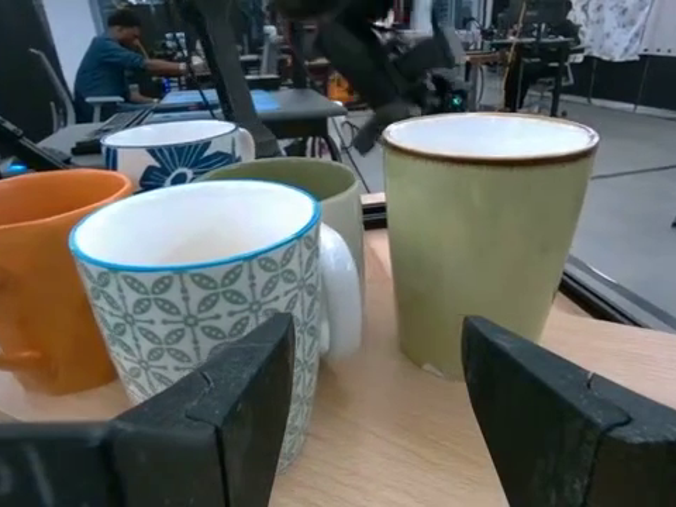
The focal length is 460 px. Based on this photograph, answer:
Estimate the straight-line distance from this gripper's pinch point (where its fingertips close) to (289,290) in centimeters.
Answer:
4.2

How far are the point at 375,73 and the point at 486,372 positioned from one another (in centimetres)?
44.3

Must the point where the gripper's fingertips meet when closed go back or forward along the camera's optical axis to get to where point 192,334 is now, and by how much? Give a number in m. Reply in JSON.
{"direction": "forward", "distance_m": 0.024}

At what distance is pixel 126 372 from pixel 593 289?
0.475 metres

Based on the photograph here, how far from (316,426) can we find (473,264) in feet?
0.334

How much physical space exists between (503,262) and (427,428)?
8.3cm

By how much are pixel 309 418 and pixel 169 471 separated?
157 mm

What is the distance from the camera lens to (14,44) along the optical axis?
3.219 meters

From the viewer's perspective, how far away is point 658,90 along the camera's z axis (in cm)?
495.7

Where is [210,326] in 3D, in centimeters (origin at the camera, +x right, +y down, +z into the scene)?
(-3.7, 2.1, 13.3)

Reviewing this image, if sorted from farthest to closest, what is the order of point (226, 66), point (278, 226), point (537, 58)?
point (537, 58) > point (226, 66) > point (278, 226)

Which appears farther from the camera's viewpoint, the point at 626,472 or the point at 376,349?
the point at 376,349

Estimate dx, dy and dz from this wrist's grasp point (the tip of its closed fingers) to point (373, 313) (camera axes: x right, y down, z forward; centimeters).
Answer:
(1.3, 1.9, 18.3)

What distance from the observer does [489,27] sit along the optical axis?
15.206 ft

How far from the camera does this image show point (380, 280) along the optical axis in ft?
1.081

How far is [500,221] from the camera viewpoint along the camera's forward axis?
0.598 feet

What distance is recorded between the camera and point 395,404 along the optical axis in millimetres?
221

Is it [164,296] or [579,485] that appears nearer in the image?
[579,485]

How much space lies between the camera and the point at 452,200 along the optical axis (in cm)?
18.4

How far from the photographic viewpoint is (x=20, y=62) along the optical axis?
3243mm

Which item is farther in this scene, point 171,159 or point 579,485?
point 171,159

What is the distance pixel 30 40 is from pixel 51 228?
4109mm

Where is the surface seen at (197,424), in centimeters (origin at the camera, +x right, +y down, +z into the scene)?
(-1.8, 2.2, 5.9)

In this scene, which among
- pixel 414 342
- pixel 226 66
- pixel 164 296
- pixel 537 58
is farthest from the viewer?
pixel 537 58

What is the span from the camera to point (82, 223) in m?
0.152

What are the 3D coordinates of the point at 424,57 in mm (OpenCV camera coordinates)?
(89, -202, 469)

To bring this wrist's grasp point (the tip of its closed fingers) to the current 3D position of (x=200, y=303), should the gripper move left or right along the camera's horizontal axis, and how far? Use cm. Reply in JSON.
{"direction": "left", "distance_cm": 4.9}
